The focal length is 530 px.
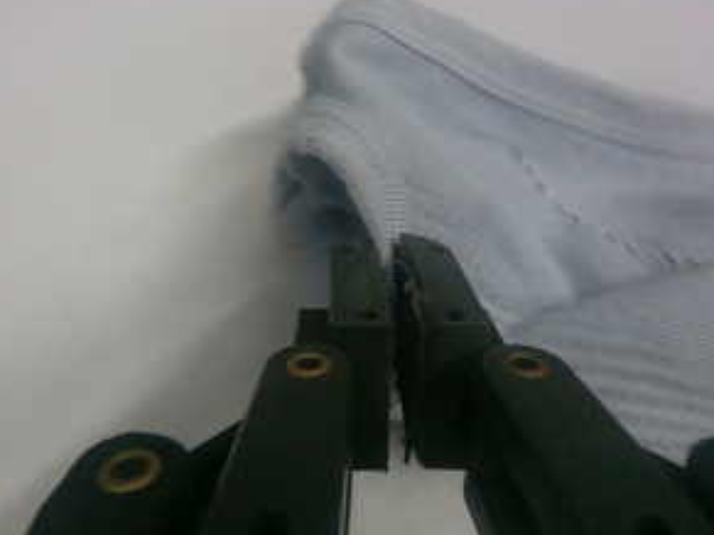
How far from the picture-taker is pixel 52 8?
193 millimetres

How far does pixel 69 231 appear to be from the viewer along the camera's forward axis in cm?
14.8

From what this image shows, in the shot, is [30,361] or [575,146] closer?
[30,361]

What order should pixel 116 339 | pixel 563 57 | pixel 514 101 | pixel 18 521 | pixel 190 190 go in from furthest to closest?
pixel 563 57 > pixel 514 101 > pixel 190 190 > pixel 116 339 > pixel 18 521

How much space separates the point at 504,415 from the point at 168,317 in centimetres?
10.2

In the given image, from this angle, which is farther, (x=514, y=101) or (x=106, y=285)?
(x=514, y=101)

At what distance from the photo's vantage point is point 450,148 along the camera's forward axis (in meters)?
0.18

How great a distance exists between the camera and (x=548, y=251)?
0.587ft

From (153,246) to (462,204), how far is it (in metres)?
0.10

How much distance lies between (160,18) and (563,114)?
156 mm

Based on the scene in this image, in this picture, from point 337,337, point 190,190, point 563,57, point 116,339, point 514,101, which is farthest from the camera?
point 563,57

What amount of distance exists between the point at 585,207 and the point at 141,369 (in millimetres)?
155

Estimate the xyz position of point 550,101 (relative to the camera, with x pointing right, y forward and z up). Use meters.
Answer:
(0.069, 0.191, 0.059)

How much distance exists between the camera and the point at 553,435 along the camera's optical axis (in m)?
0.06

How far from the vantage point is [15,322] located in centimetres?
13.2

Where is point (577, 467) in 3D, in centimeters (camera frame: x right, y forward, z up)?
(2.3, 5.7, -2.1)

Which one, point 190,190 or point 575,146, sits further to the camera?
point 575,146

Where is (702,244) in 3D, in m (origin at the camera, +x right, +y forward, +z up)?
(0.128, 0.202, 0.009)

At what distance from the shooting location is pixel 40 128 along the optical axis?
16.4 cm

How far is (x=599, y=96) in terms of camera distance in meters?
0.20

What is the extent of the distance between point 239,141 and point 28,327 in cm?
8.6

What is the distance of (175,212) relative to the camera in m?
0.16

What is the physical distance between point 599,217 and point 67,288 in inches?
6.84
